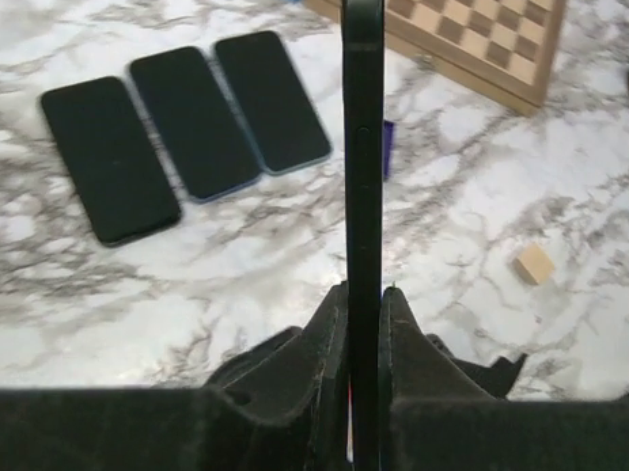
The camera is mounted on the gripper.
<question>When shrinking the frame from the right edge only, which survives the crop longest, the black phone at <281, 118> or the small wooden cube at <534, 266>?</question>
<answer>the black phone</answer>
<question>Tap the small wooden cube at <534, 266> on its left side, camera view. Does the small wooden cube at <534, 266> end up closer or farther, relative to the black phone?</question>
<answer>farther</answer>
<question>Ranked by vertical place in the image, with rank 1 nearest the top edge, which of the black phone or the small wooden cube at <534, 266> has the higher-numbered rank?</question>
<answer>the small wooden cube</answer>
